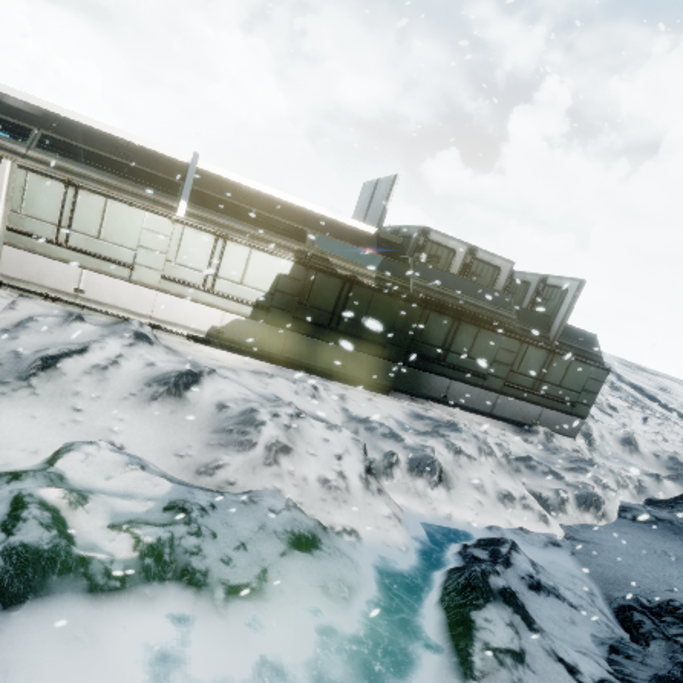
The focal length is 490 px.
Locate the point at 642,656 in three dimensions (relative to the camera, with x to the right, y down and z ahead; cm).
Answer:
(405, 430, 673)

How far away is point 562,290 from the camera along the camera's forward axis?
17.1 meters

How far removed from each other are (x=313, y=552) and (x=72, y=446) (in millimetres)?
3851

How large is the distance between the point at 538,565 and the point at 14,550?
825 cm

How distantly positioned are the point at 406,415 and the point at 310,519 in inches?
271

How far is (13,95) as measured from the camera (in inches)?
514

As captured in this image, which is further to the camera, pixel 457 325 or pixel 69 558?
pixel 457 325

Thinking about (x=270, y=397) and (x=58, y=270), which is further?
(x=58, y=270)

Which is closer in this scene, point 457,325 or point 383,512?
point 383,512

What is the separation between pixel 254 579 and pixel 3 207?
1061cm

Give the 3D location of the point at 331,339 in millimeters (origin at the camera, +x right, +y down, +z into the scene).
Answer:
(-353, -2, 14003)

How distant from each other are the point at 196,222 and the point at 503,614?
10743mm

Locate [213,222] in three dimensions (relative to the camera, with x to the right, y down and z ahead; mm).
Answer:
(-3366, -3006, 12794)

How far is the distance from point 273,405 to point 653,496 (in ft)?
41.6

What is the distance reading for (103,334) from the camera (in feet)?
31.9

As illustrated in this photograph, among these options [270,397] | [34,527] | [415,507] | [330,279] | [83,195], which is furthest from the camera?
[330,279]

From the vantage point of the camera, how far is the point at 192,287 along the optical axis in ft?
41.1

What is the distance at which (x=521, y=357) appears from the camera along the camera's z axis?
1609 centimetres

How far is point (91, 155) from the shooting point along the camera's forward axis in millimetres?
15947

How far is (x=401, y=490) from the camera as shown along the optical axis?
31.8ft

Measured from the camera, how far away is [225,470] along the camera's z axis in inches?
297

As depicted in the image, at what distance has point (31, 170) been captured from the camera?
1090 cm

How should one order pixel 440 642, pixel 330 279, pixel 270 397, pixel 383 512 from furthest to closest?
pixel 330 279
pixel 270 397
pixel 383 512
pixel 440 642
